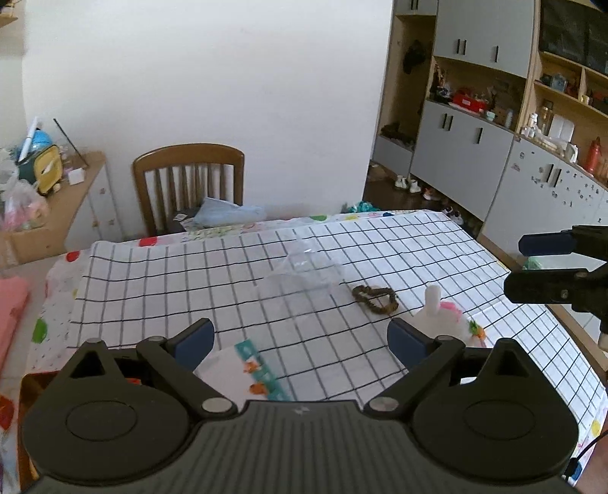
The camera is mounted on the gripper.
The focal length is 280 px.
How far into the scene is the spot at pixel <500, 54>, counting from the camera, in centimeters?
137.2 centimeters

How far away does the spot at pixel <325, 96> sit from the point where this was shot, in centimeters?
115.8 centimeters

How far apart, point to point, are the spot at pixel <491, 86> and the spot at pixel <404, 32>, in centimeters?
121.3 centimeters

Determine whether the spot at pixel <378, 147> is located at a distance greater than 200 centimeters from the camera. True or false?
true

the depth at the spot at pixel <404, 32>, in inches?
90.8 inches

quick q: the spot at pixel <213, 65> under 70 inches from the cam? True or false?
true

